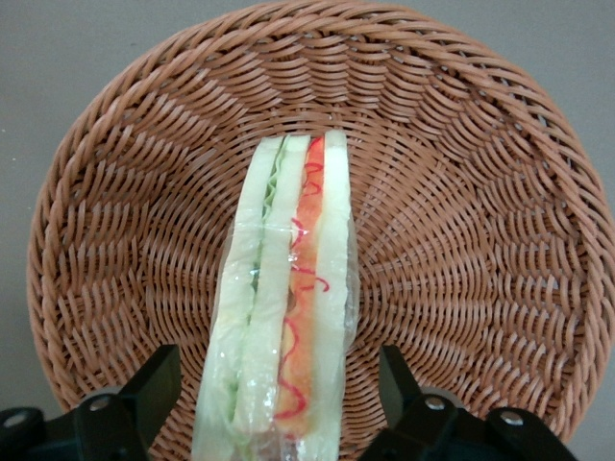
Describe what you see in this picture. A wrapped sandwich with white bread and a red and orange filling lies in a round brown wicker basket on a grey surface, with two black gripper fingers at the bottom of the view.
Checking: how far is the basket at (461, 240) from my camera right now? roughly 21.5 cm
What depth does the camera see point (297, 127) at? roughly 20.8 cm
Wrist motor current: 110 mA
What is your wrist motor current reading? 110 mA
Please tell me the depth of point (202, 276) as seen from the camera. roughly 22.5 cm
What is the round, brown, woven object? It is a wicker basket.
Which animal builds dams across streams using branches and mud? Beavers build dams from branches and mud.
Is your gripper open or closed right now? My gripper is open.
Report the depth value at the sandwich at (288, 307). roughly 13.7 cm
